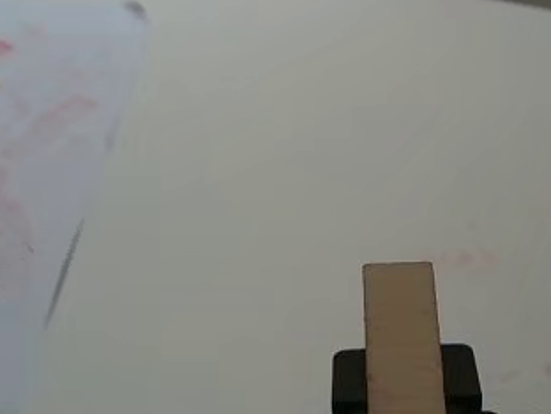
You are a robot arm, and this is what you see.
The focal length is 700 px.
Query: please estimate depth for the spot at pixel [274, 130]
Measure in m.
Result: 0.303 m.
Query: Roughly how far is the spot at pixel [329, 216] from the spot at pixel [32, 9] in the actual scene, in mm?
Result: 177 mm.
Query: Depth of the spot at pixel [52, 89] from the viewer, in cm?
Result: 31.4 cm.
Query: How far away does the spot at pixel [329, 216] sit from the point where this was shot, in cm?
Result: 28.1 cm.
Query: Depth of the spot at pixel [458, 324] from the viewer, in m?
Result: 0.257 m.
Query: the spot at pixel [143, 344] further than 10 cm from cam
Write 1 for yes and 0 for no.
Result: 1
